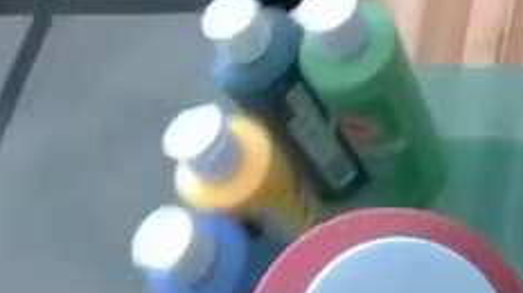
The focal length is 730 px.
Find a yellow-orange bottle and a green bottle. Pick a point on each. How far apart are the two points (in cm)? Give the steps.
Yellow-orange bottle: at (235, 179), depth ≈ 34.4 cm
Green bottle: at (355, 61), depth ≈ 34.1 cm
Gap in the image plane ≈ 7.8 cm
Depth gap = 34.4 − 34.1 = 0.3 cm
Distance = √(gap in the image plane² + depth gap²) = √(7.8² + 0.3²) = 7.8 cm
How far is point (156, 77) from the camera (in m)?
1.75
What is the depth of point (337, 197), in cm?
42.8
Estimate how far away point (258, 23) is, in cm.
34.6
